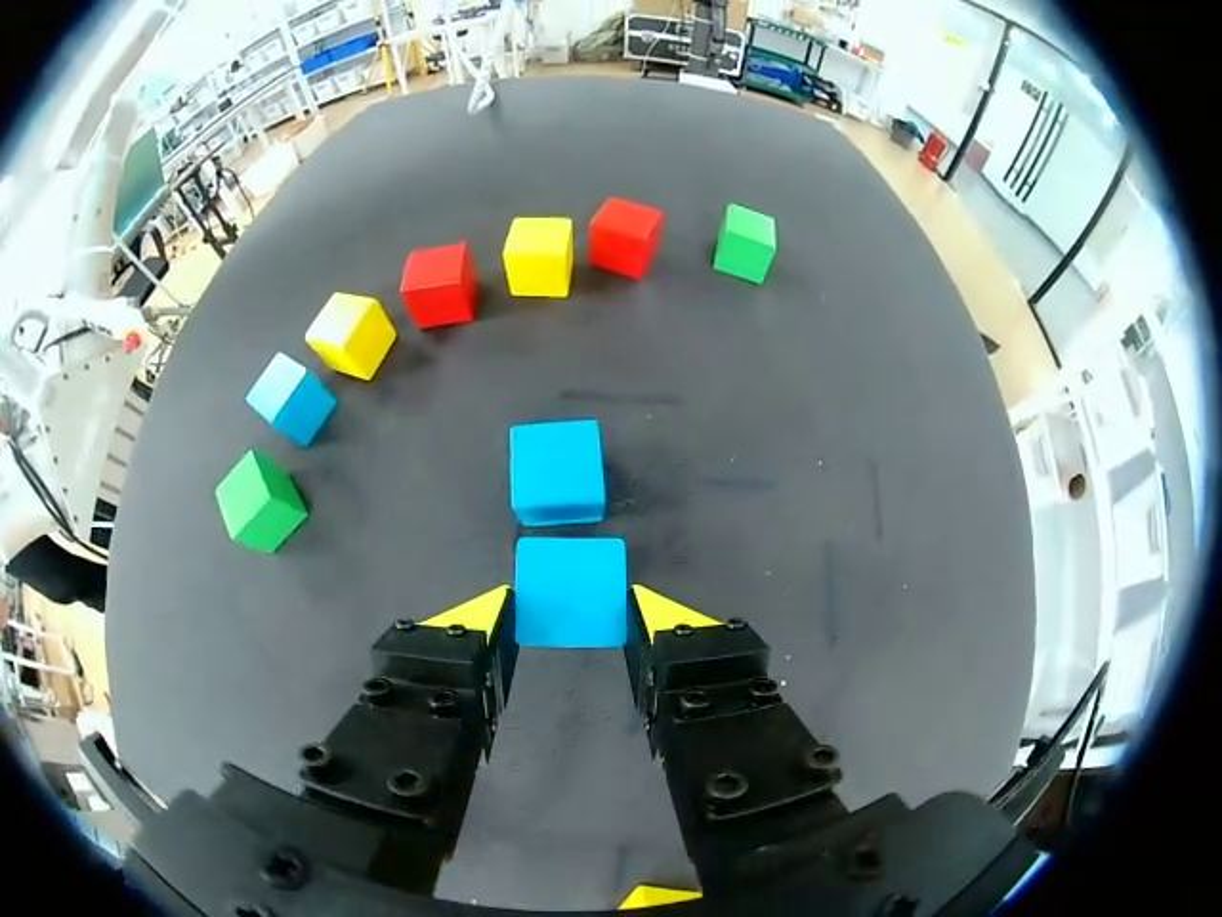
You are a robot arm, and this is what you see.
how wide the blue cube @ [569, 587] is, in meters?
Somewhere near 0.028 m.
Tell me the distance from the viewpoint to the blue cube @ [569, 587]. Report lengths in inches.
About 3.8 in from the camera.
